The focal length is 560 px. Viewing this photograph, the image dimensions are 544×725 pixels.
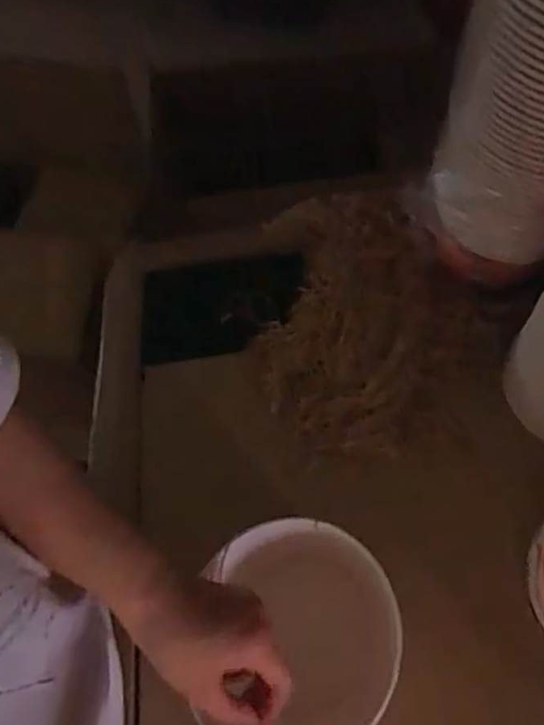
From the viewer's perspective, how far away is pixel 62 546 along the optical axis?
1.311 ft

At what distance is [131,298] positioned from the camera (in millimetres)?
771

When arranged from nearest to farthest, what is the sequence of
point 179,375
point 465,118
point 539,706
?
point 465,118 → point 539,706 → point 179,375

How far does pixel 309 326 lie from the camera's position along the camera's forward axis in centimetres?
64.9

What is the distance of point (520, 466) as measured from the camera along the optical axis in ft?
1.98

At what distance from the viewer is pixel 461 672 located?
563 mm

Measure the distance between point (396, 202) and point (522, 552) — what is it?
426 mm

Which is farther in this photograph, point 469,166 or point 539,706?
point 539,706

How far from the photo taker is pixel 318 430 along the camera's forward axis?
0.62 metres

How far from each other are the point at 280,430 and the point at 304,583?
158 millimetres

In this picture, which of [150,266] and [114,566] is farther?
[150,266]

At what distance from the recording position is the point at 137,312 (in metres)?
0.77

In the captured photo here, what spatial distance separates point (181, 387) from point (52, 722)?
1.132ft

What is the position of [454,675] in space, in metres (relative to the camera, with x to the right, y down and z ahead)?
(0.184, 0.303, 0.564)

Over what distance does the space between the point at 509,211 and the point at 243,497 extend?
0.41 meters

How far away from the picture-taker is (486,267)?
61.7 centimetres

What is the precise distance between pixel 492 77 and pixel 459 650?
1.753 feet

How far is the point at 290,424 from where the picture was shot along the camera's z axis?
0.63 m

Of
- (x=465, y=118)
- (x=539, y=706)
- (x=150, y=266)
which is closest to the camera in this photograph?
(x=465, y=118)

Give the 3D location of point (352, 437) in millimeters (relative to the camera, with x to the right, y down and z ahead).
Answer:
(92, 77, 610)

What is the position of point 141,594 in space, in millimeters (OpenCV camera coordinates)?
(-81, 149, 402)

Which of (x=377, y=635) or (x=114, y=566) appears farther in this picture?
(x=377, y=635)

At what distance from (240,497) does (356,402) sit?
17.0cm
